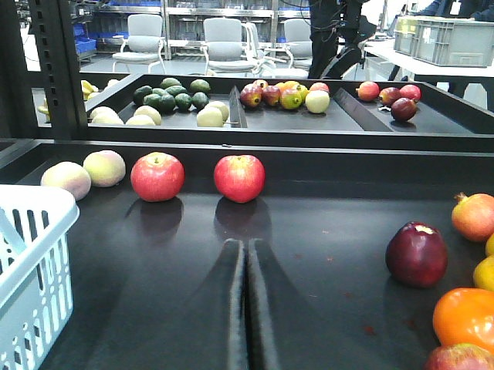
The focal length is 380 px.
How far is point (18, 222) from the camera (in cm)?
45.0
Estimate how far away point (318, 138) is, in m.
0.921
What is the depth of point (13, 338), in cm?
33.6
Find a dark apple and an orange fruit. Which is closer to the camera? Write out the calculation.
Dark apple: pixel (417, 254), depth ~ 49.3 cm
Orange fruit: pixel (465, 317), depth ~ 39.5 cm
Comparison: 39.5 < 49.3
Answer: orange fruit
